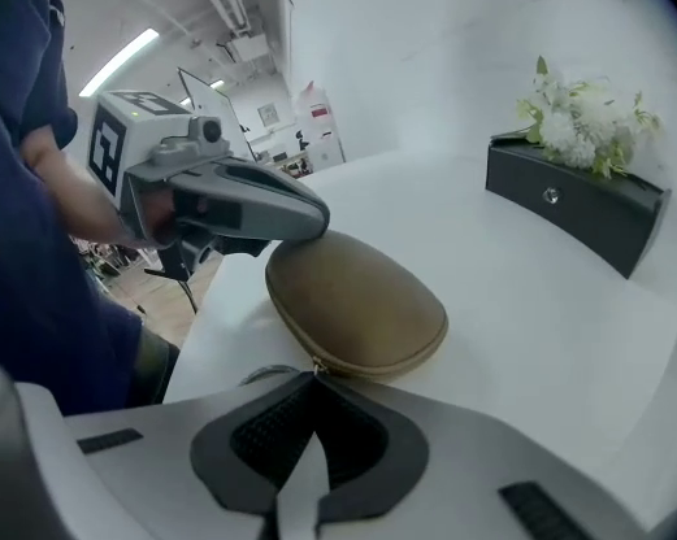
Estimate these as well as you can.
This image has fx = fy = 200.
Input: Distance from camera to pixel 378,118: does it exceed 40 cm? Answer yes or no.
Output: yes
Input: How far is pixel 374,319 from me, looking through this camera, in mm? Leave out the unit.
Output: 114
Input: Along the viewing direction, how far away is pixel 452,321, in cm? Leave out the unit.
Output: 14.1
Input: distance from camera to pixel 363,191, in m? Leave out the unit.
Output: 0.428
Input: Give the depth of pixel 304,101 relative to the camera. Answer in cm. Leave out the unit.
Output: 138.6
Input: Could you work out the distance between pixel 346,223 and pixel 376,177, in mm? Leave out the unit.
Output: 252
